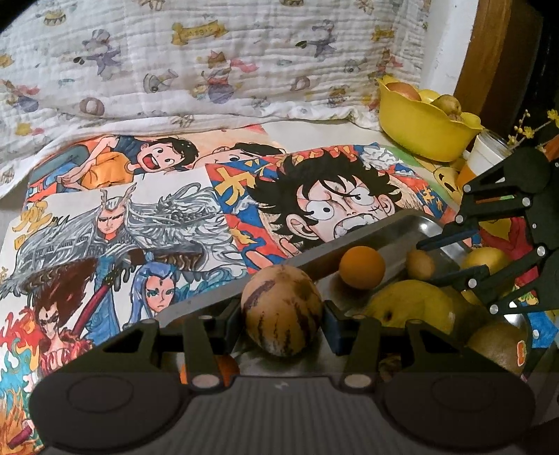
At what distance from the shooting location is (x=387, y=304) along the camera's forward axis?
14.1 centimetres

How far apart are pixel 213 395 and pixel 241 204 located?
0.208 metres

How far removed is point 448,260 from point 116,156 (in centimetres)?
40.1

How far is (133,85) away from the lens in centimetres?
24.5

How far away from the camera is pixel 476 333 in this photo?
0.146m

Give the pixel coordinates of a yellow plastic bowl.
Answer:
(426, 130)

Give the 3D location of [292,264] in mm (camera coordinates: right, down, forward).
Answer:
(8, 16, 191)

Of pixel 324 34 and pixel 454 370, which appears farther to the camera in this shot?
pixel 324 34

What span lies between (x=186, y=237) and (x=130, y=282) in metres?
0.063

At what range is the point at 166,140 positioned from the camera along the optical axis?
1.005 ft

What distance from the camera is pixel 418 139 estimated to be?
1.130ft

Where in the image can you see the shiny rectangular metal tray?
(353, 242)

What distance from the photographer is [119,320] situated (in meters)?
0.144

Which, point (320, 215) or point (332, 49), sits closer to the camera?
point (320, 215)

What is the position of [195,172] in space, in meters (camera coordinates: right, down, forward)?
(-0.099, -0.080, 0.274)

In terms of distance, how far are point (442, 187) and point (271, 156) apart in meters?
0.255

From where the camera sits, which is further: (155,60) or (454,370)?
(155,60)

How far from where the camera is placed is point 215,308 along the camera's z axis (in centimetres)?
16.1

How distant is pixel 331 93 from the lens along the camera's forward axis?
15.33 inches
